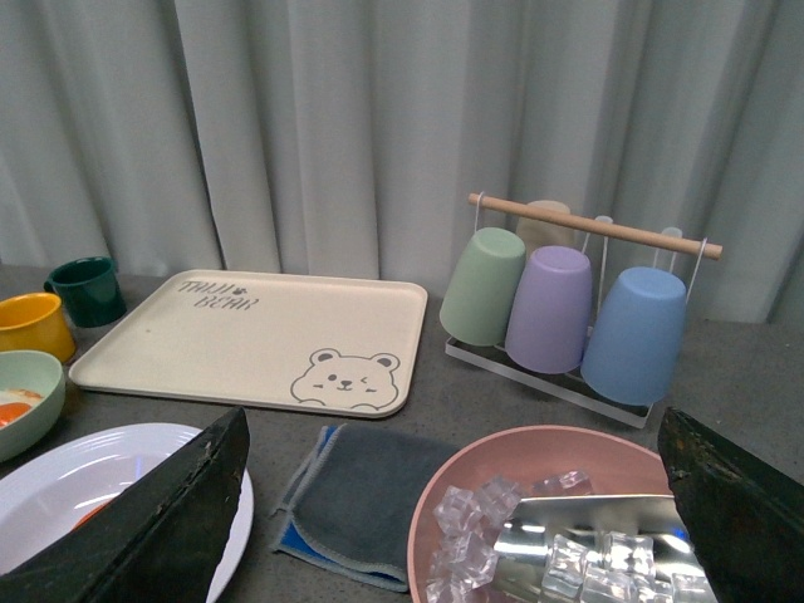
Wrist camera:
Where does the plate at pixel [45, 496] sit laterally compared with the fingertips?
290 mm to the left.
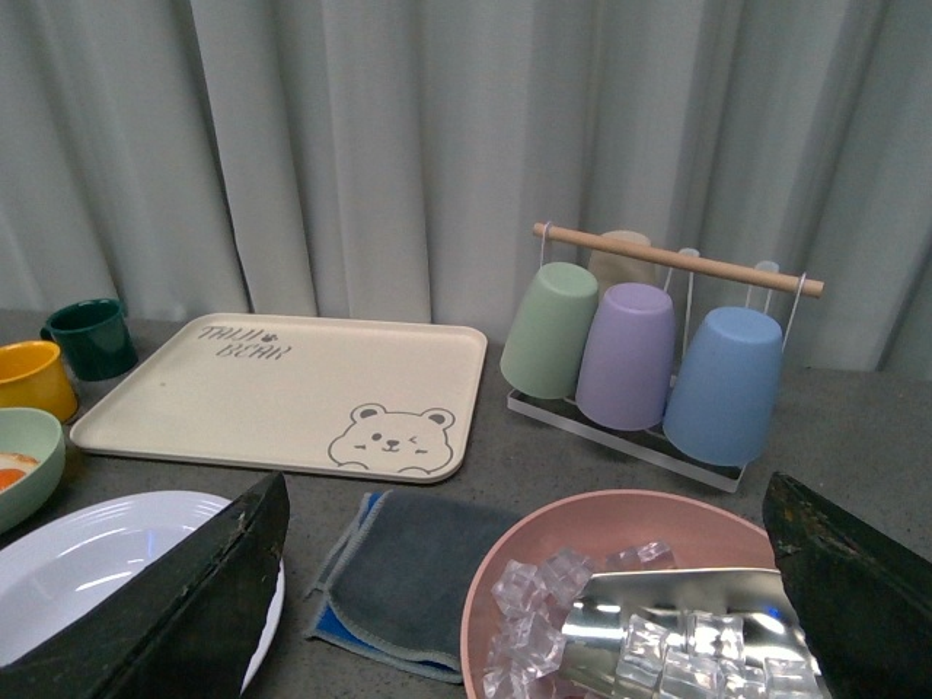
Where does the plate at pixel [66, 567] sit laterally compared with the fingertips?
286 mm to the left.
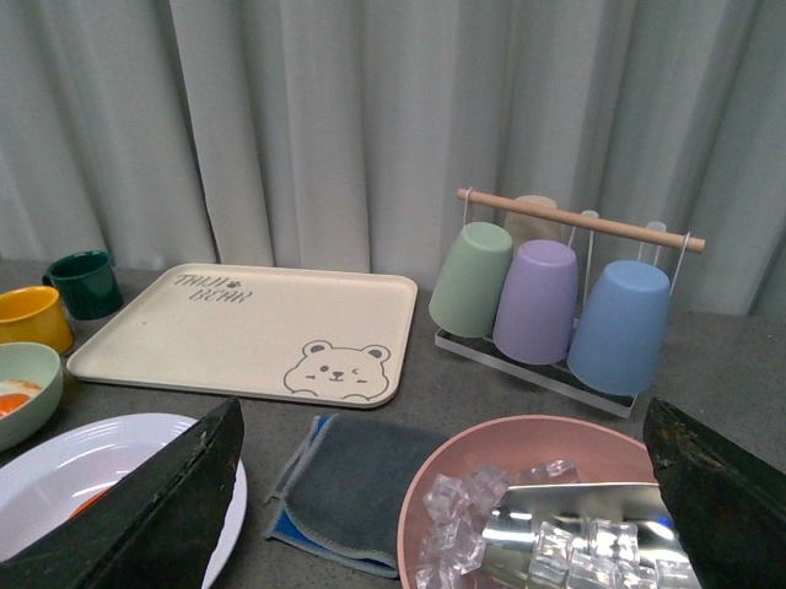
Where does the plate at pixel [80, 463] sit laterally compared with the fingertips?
273 mm to the left.
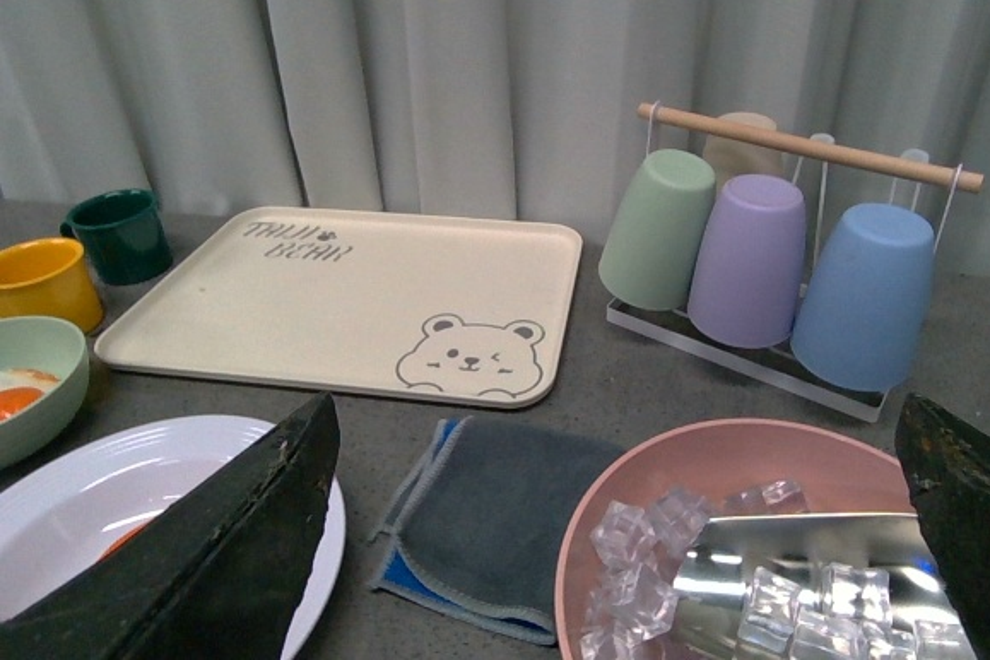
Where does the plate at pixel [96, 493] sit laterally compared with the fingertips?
279 mm to the left.
